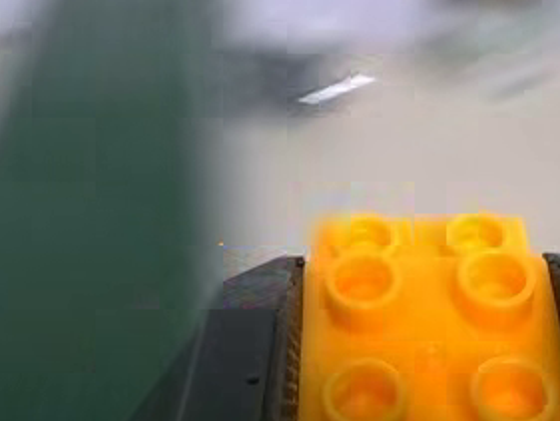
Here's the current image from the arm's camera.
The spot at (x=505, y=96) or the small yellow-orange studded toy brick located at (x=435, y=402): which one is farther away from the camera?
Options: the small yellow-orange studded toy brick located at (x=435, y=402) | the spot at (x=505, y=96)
the spot at (x=505, y=96)
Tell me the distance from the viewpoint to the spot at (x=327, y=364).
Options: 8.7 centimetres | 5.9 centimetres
8.7 centimetres
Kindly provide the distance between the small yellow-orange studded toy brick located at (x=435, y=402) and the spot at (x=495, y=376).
0.7 centimetres
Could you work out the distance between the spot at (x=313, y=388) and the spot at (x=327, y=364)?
0.3 centimetres
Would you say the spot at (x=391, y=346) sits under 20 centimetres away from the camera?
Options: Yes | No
Yes
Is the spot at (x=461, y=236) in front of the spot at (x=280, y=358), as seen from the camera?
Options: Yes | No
No
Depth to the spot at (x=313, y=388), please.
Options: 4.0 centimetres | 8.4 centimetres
8.4 centimetres
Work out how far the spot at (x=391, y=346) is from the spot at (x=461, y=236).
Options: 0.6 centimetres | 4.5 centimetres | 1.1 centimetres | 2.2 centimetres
2.2 centimetres
